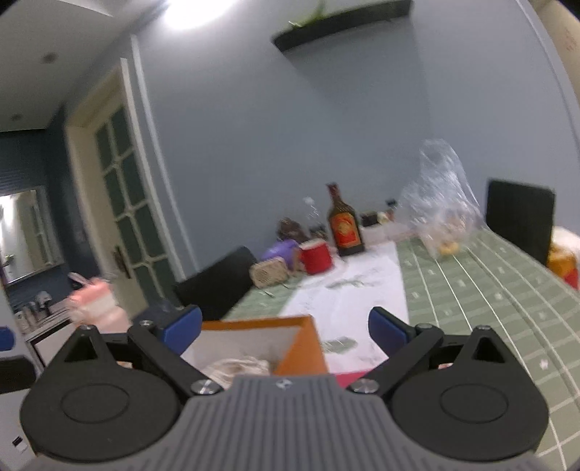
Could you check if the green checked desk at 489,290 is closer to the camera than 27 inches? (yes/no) yes
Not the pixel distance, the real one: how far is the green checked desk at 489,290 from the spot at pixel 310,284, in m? approx 0.481 metres
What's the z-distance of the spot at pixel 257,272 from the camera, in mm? 861 millimetres.
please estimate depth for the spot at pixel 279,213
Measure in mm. Estimated at 1113 millimetres.
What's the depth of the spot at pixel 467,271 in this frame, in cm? I'd say 47.6 centimetres.
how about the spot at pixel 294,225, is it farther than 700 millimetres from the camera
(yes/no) yes
